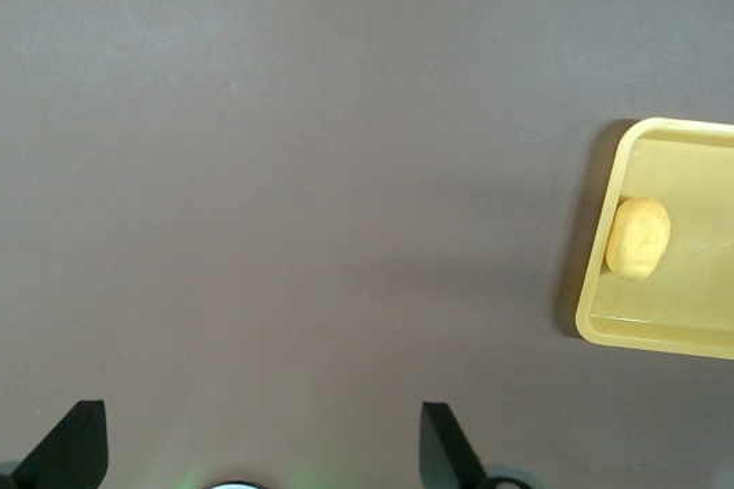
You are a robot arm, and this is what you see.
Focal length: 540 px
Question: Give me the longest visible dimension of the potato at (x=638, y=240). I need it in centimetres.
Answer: 9.2 cm

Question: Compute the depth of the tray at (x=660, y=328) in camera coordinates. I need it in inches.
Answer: 24.3 in

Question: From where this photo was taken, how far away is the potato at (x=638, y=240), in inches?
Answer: 23.0 in

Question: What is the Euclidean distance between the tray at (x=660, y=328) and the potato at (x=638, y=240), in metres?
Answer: 0.118 m

